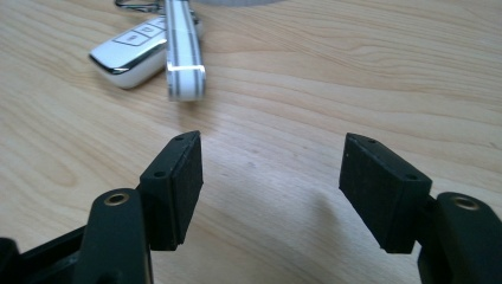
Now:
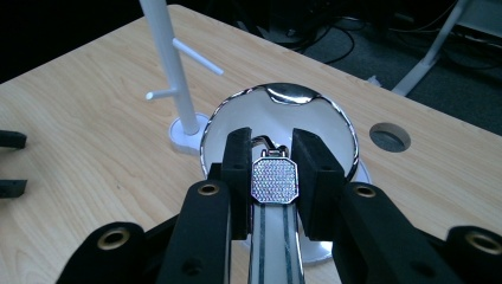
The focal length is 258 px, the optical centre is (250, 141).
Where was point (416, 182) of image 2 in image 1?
out of view
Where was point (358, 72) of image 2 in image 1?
out of view
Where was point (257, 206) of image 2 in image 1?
moved
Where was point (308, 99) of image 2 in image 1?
out of view
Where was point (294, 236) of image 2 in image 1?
moved
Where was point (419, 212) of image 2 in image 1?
out of view
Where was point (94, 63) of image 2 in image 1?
out of view
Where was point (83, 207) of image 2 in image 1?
out of view
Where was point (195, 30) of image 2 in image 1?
out of view
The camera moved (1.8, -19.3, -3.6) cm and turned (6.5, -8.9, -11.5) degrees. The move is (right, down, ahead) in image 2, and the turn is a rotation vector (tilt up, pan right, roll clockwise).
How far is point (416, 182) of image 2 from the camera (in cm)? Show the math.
Same point in image 1: out of view, so can't triangulate
Depth ~ 28.8 cm
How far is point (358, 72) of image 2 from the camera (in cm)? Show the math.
Same point in image 1: out of view, so can't triangulate
Depth ~ 138.9 cm
